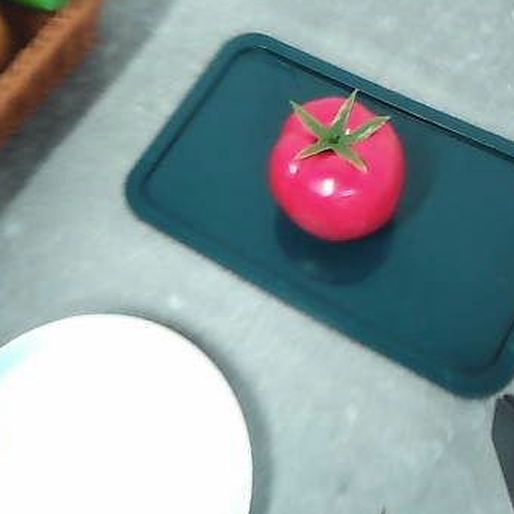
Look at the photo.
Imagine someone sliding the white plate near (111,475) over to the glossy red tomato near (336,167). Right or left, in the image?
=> Right.
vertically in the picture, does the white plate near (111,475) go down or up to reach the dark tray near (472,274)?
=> Up.
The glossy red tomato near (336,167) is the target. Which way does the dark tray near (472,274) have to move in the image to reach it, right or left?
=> Left.
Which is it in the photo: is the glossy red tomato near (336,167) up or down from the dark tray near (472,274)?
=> Up.
